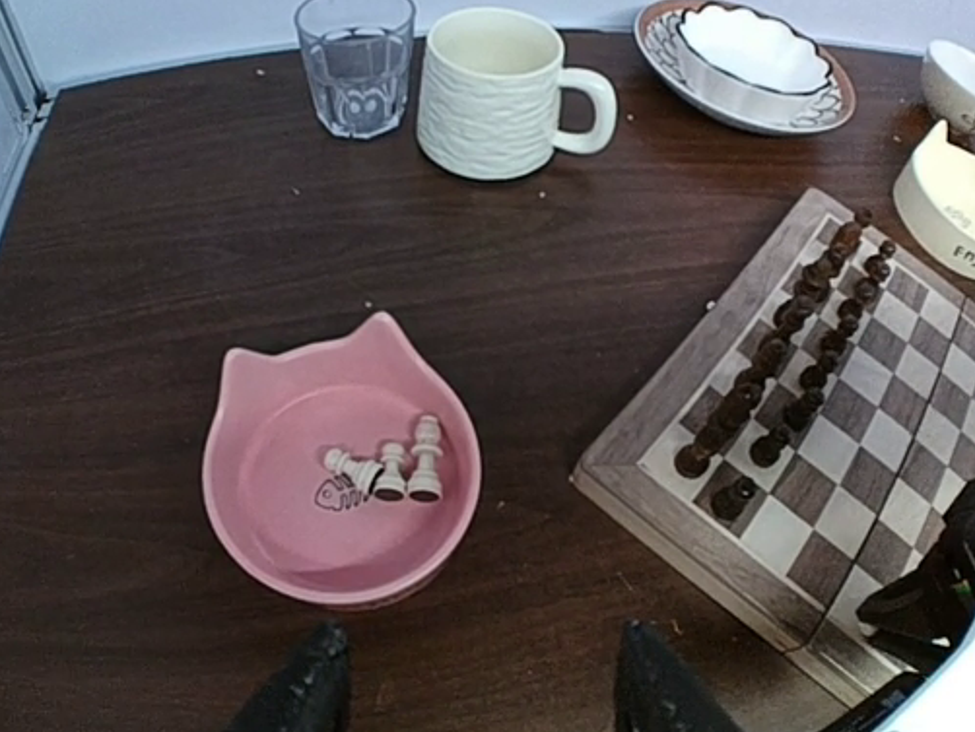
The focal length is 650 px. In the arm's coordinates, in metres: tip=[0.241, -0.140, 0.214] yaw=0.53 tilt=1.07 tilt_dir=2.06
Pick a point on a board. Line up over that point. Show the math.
Board: at (929, 383)
Spot straight below the gripper: (449, 707)
Offset right in the image ≈ 0.288 m
Offset up in the image ≈ 0.158 m
Image right, in the arm's axes = (cos(yaw), sin(yaw)) = (cos(0.53), sin(0.53)) = (0.863, 0.506)
Image up, in the arm's axes = (-sin(yaw), cos(yaw)) = (-0.506, 0.863)
Move = offset right × image right + offset up × image up = 0.288 × (0.863, 0.506) + 0.158 × (-0.506, 0.863) = (0.169, 0.282) m
Goal = tip + move = (0.241, -0.140) + (0.169, 0.282) = (0.410, 0.142) m
Distance to move = √(0.169² + 0.282²) = 0.329 m
Lined up before moving (within 0.02 m)? 0.329 ≥ 0.02, so no
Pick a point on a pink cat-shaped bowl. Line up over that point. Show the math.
Pink cat-shaped bowl: at (329, 546)
Spot straight below the gripper: (449, 707)
Offset right in the image ≈ -0.058 m
Offset up in the image ≈ 0.072 m
Image right, in the arm's axes = (cos(yaw), sin(yaw)) = (cos(0.53), sin(0.53)) = (0.863, 0.506)
Image up, in the arm's axes = (-sin(yaw), cos(yaw)) = (-0.506, 0.863)
Move = offset right × image right + offset up × image up = -0.058 × (0.863, 0.506) + 0.072 × (-0.506, 0.863) = (-0.086, 0.033) m
Goal = tip + move = (0.241, -0.140) + (-0.086, 0.033) = (0.155, -0.107) m
Distance to move = √((-0.086)² + 0.033²) = 0.092 m
Lined up before moving (within 0.02 m)? 0.092 ≥ 0.02, so no
